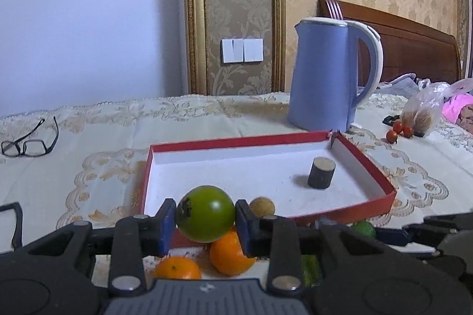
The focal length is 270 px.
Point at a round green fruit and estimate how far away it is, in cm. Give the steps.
Location: (205, 213)
Edges: (183, 234), (227, 194)
Size in the image = √((227 - 183)² + (234 - 194)²) = 59 px
Actual size ≈ 3.2 cm
Depth = focal length × actual size / size in the image = 270 × 3.2 / 59 = 14.6 cm
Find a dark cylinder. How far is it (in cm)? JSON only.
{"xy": [323, 167], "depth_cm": 34.2}
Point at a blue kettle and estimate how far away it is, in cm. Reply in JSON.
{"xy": [325, 99], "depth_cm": 49.7}
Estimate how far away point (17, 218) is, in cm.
28.8
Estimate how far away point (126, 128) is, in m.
0.560
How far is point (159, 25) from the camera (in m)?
0.948
